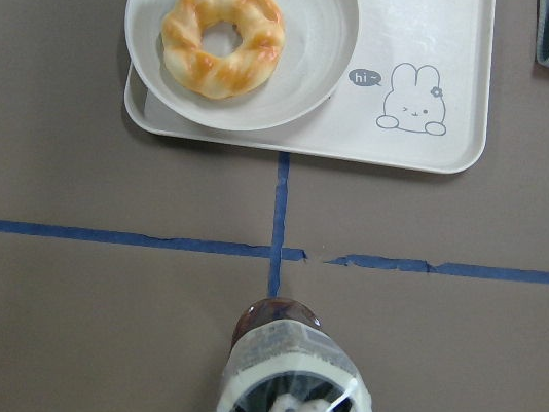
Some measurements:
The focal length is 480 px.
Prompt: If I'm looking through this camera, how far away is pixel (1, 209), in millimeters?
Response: roughly 399 mm

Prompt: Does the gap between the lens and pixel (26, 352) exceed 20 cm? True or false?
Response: true

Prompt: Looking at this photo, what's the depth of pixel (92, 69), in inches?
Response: roughly 16.5 in

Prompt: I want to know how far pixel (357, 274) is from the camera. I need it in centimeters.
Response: roughly 39.7 cm

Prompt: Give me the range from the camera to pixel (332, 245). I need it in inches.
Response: roughly 15.8 in

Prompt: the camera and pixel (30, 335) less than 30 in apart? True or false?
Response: true

